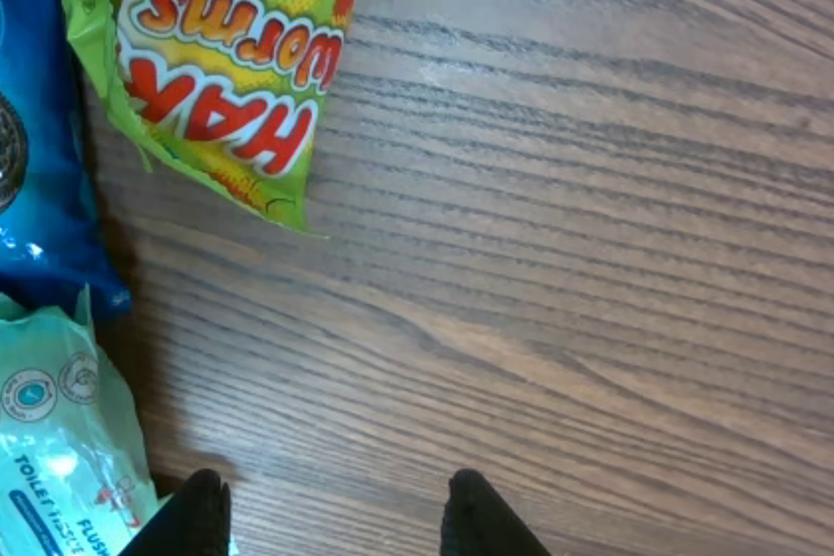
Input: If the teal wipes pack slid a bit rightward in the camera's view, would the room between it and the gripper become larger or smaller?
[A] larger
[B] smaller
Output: [B]
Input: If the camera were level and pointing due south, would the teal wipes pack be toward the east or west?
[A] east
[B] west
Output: [A]
